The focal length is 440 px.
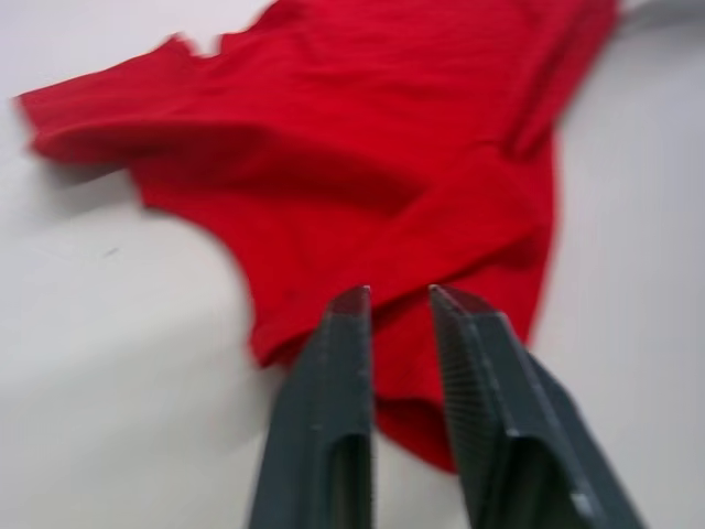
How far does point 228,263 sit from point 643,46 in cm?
31.9

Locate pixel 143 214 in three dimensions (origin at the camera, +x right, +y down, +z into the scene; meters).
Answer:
(-0.115, -0.027, 0.236)

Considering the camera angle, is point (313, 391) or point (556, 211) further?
point (556, 211)

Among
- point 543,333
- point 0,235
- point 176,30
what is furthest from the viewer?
point 176,30

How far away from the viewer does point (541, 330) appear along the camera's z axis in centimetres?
17.3

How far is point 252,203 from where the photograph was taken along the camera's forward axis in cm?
22.7

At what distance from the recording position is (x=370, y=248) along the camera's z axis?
0.184m

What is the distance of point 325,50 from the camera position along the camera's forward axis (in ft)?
1.039

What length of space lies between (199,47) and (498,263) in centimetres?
31.6

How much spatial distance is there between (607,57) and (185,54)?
29.5 centimetres

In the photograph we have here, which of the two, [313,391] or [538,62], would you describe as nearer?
[313,391]

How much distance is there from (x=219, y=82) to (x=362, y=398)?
28.7cm

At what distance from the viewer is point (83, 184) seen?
25.7 centimetres

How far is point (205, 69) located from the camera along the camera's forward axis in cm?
29.9

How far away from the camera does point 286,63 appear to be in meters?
0.305

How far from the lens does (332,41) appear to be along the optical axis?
0.325 metres

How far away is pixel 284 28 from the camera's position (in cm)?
33.5

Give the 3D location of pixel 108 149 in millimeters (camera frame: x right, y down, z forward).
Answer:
(-139, -65, 245)

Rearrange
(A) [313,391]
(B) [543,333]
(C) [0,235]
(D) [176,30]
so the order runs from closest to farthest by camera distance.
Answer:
(A) [313,391] → (B) [543,333] → (C) [0,235] → (D) [176,30]

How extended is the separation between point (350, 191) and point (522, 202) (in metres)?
0.082

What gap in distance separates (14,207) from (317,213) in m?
0.183

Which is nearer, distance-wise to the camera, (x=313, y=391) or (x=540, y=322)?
(x=313, y=391)

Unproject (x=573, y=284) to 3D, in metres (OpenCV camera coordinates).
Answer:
(0.095, 0.009, 0.185)
